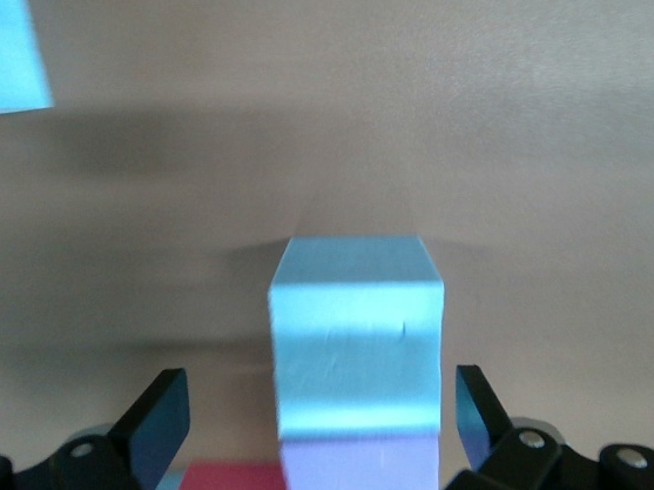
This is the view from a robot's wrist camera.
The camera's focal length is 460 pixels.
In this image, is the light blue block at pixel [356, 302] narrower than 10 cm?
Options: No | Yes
Yes
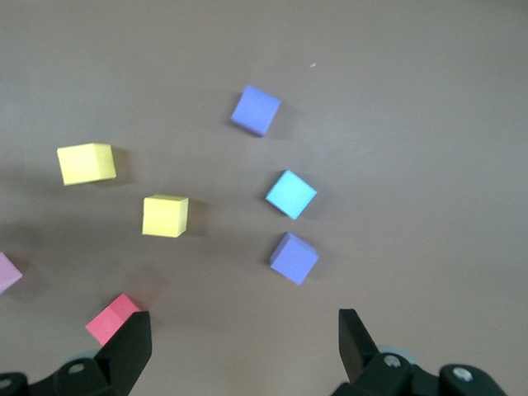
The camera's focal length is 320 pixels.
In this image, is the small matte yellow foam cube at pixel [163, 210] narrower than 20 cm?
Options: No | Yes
Yes
